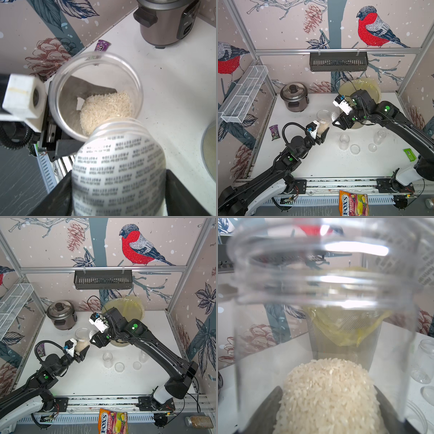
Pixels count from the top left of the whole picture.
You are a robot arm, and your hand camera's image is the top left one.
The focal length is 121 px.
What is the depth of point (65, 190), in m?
0.070
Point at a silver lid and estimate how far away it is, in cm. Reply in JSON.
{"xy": [118, 168], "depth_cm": 7.0}
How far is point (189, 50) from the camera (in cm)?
46.4
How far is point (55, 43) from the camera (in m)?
0.567
